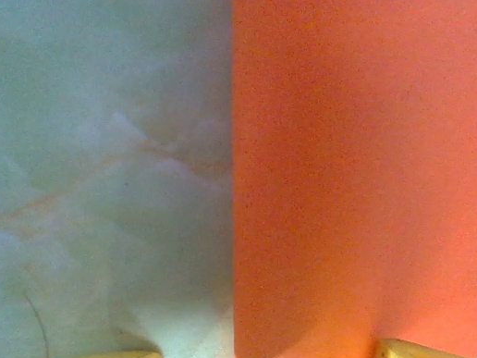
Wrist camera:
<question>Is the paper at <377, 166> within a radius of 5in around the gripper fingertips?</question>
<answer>Yep.</answer>
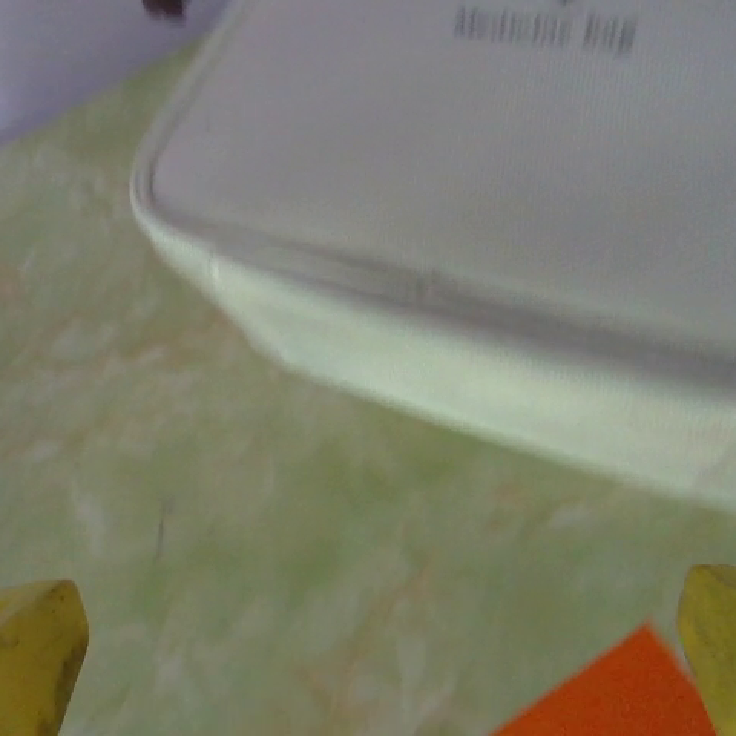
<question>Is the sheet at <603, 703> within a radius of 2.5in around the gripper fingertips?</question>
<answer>Nope.</answer>
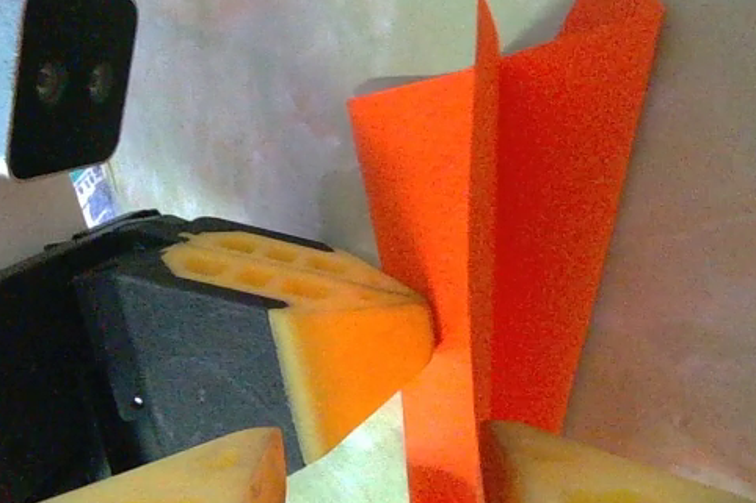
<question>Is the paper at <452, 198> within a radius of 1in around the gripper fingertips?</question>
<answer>Nope.</answer>
